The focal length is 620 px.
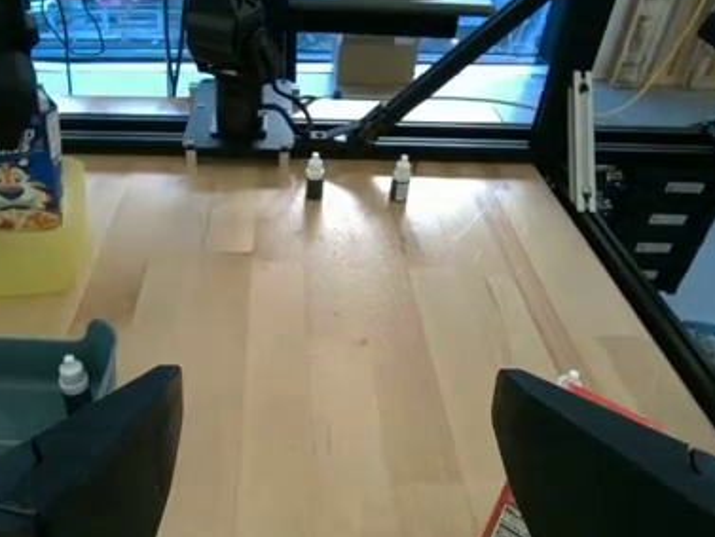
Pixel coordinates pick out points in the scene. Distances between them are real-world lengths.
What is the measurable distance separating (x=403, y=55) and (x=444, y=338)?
7.536 ft

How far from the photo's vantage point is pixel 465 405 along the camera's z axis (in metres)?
0.446

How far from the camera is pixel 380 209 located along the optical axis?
64.7cm

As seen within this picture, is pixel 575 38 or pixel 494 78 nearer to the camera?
pixel 575 38

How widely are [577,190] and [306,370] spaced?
391mm

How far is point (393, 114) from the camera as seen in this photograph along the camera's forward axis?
0.727 m

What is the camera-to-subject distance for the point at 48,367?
40.0 centimetres

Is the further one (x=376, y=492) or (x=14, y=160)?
(x=14, y=160)

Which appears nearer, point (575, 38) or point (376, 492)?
point (376, 492)

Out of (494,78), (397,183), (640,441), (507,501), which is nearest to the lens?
(640,441)

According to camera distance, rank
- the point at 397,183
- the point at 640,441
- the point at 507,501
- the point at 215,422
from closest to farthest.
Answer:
the point at 640,441, the point at 507,501, the point at 215,422, the point at 397,183

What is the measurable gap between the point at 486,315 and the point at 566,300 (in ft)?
0.260

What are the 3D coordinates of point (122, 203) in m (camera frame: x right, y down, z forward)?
(-0.243, -0.067, 0.611)

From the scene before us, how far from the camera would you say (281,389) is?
1.430 feet

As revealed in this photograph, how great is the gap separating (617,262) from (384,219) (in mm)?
222

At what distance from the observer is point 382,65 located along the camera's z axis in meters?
2.640

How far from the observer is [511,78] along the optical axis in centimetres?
309.0

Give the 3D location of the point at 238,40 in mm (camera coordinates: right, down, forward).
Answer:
(-124, -234, 626)

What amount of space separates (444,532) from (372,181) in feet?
1.370

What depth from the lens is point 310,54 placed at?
9.753 feet

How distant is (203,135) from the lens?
699mm

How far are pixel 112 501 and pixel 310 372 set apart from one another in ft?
1.263

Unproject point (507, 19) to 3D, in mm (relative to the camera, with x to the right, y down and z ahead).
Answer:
(153, -258, 669)
